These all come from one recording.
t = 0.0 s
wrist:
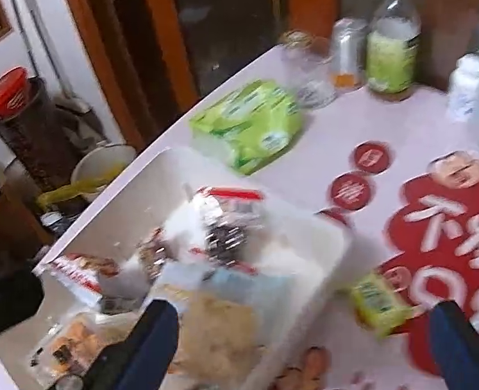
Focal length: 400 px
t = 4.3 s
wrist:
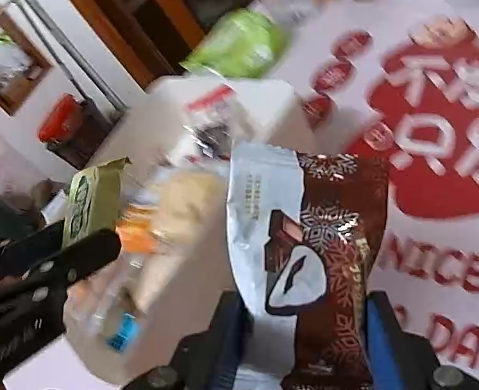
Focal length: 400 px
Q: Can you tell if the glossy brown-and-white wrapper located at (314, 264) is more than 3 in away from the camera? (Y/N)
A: Y
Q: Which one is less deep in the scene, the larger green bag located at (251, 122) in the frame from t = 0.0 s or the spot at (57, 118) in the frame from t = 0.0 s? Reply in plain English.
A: The larger green bag located at (251, 122) in the frame from t = 0.0 s, it seems.
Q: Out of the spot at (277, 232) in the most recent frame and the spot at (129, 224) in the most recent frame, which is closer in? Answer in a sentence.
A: The spot at (277, 232) in the most recent frame is closer to the camera.
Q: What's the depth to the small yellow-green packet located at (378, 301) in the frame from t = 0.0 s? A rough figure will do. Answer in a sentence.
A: I'd estimate 14 in.
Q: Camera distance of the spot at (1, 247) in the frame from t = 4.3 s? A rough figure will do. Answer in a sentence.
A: Its depth is about 8 in.
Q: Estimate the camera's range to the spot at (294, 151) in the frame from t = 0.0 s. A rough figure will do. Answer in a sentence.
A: It's roughly 21 in from the lens.
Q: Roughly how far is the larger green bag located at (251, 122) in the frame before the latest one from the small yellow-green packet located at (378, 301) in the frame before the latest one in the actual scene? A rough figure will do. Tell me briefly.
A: Around 11 in, point to point.
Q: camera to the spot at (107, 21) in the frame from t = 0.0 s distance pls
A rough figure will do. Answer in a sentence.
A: It's 44 in away.
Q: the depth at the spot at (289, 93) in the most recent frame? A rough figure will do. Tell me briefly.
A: Maybe 14 in.
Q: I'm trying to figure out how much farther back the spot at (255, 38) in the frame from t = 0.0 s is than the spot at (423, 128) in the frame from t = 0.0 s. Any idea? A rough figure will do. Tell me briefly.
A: Estimated 12 in.
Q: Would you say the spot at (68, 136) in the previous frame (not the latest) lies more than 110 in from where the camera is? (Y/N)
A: N
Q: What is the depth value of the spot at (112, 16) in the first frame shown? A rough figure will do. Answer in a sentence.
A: I'd estimate 44 in.
